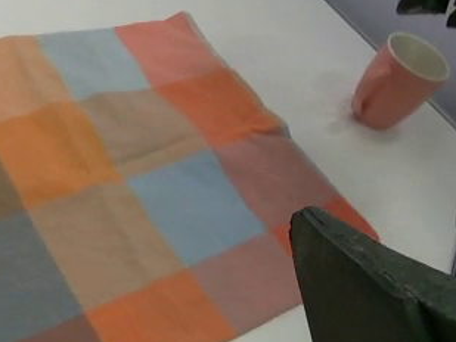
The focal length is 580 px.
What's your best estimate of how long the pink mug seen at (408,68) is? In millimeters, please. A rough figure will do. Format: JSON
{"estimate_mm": 125}
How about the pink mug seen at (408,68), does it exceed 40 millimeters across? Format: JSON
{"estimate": true}
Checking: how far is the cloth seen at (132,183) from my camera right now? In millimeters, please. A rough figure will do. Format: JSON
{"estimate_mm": 540}
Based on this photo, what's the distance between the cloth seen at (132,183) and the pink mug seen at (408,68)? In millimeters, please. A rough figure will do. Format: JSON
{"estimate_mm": 345}
